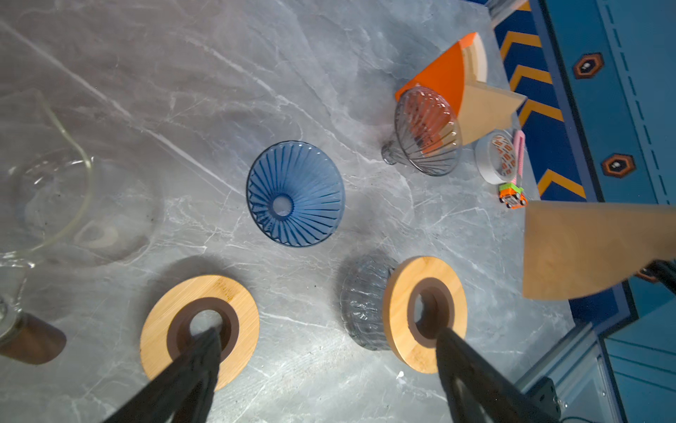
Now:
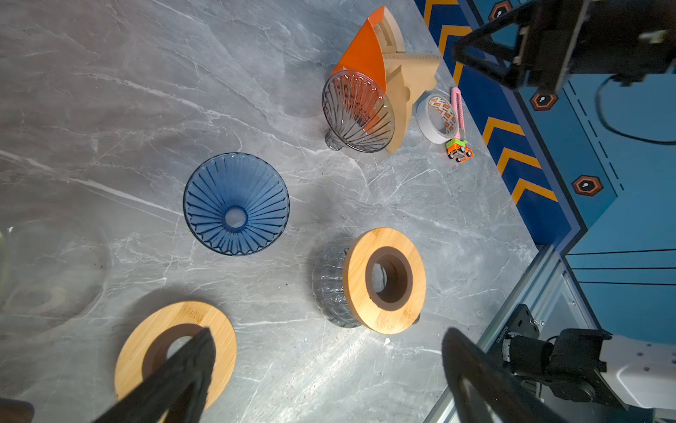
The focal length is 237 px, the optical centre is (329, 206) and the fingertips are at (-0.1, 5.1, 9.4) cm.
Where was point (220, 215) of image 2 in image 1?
[269, 199]
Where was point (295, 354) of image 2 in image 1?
[309, 360]
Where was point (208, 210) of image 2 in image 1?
[263, 192]
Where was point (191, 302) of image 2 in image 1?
[226, 278]
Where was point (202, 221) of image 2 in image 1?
[258, 201]
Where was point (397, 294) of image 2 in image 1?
[433, 331]
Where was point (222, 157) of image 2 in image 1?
[291, 144]
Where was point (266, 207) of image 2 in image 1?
[317, 204]
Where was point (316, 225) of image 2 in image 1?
[355, 234]
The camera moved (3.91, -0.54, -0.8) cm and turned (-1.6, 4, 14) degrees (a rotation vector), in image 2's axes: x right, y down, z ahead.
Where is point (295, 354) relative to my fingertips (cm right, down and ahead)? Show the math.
In image 1: (309, 360)
Lens distortion: small, but non-square pixels can throw off triangulation
Depth ≈ 29.5 cm
Right of the camera ≈ -4.1 cm
Down from the camera ≈ 17.2 cm
Offset = (right, down, depth) − fingertips = (-4.1, 17.2, 29.5) − (-0.1, 5.1, 9.4) = (-4.0, 12.1, 20.1) cm
Between the fingers? no
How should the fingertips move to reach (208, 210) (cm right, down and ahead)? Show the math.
In image 1: (263, 192)
Lens distortion: small
Without the rotation = (263, 192) rotated by (1.6, -4, -14) degrees = (243, 204)
Disparity in x = 243 − 208 = 35 px
Pixels from centre = 243 − 329 = -86 px
Depth = (focal length × move right − pixels from centre × move ahead) / disparity = (237 × 3.91 − (-86) × (-0.8)) / 35 = (926.67 − 68.8) / 35 = 857.87 / 35 = 24.5 cm
Right of the camera = (x − centre x) × depth / focal length = (208 − 329) × 24.5 / 237 = -12.5 cm
Down from the camera = (y − centre y) × depth / focal length = (210 − 206) × 24.5 / 237 = 0.4 cm
Offset = (right, down, depth) − fingertips = (-12.5, 0.4, 24.5) − (-0.1, 5.1, 9.4) = (-12.4, -4.7, 15.1) cm
Between the fingers? no
